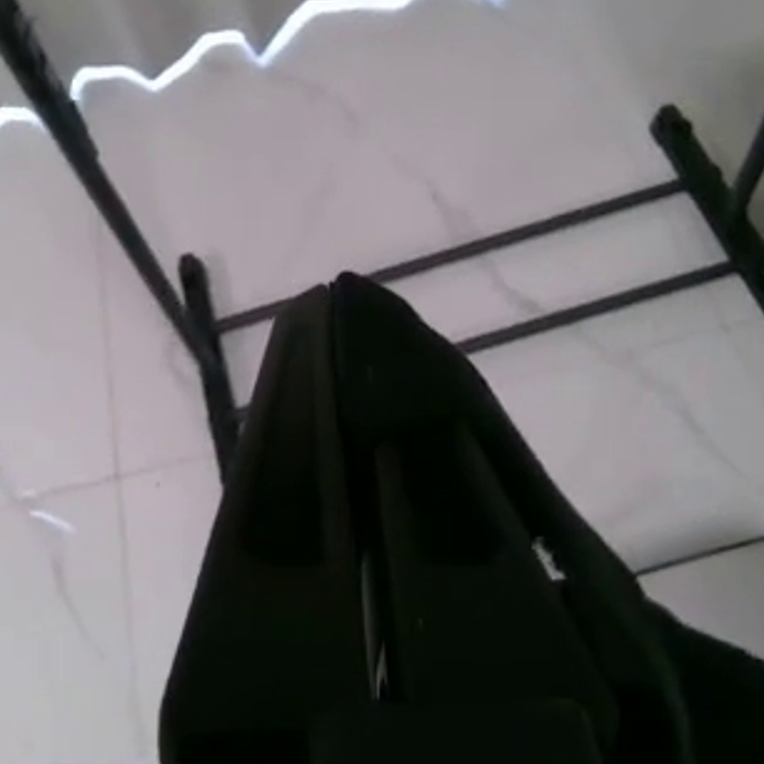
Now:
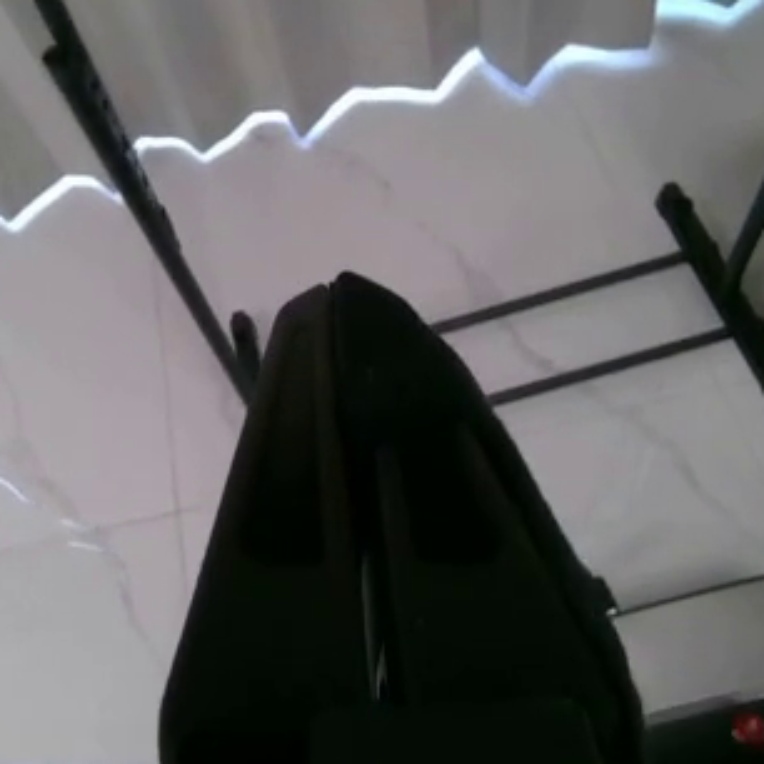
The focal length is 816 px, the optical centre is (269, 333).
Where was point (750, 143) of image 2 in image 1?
[754, 62]
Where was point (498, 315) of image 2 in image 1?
[476, 253]
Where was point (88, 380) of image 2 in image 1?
[21, 333]
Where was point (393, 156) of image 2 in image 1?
[360, 83]
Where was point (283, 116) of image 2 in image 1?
[238, 36]
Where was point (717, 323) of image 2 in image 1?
[721, 256]
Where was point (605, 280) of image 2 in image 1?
[596, 213]
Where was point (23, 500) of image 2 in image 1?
out of view
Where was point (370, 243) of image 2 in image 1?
[335, 180]
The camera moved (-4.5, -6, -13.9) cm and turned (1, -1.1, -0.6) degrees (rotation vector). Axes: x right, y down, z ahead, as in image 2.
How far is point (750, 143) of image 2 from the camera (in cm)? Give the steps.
Match in image 1: (754, 62)
Lens distortion: small
Without the rotation = (754, 62) rotated by (-1, 1.1, 0.6) degrees = (775, 80)
Disparity in y = 80 - 143 = -63 px
Pixels from centre = 80 - 333 = -253 px
Depth = (focal length * move down - pixels from centre * move ahead) / disparity = (816 * (-6) - (-253) * (-13.9)) / (-63) = (-4896 - 3516.7) / (-63) = -8412.7 / (-63) = 133.5 cm
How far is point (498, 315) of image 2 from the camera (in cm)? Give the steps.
Match in image 1: (476, 253)
Lens distortion: small
Without the rotation = (476, 253) rotated by (-1, 1.1, 0.6) degrees = (493, 269)
Disparity in y = 269 - 315 = -46 px
Pixels from centre = 269 - 333 = -64 px
Depth = (focal length * move down - pixels from centre * move ahead) / disparity = (816 * (-6) - (-64) * (-13.9)) / (-46) = (-4896 - 889.6) / (-46) = -5785.6 / (-46) = 125.8 cm
